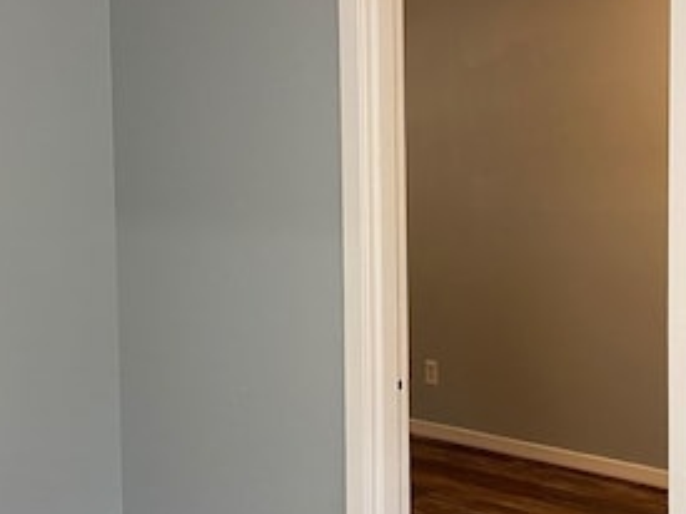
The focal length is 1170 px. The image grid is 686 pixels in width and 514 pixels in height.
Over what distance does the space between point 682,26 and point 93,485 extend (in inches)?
85.2

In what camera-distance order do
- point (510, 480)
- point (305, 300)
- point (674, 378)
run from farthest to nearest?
point (510, 480)
point (305, 300)
point (674, 378)

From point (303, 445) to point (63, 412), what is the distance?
821mm

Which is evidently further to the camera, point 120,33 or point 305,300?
point 120,33

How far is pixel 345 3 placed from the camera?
2570mm

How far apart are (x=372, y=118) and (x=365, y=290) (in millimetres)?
378

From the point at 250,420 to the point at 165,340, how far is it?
40 centimetres

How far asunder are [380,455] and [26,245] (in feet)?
3.87

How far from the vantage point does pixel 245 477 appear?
2.98m

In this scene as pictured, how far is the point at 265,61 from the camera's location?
282 cm

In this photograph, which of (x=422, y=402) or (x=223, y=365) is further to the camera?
(x=422, y=402)

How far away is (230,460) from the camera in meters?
3.03

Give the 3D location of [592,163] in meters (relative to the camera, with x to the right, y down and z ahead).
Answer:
(1.11, -0.41, 5.12)

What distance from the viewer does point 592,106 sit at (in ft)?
16.7

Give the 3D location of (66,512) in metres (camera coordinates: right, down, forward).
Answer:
(-0.76, 0.70, 3.32)

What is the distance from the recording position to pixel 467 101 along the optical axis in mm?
5704

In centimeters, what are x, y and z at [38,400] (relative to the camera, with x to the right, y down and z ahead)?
(-81, 39, 324)

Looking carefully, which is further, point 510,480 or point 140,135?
point 510,480

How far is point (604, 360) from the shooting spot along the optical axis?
17.0ft

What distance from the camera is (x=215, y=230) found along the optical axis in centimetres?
301

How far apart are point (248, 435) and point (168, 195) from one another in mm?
672

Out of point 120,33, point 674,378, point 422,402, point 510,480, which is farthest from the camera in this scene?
point 422,402

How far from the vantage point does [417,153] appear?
6017 mm
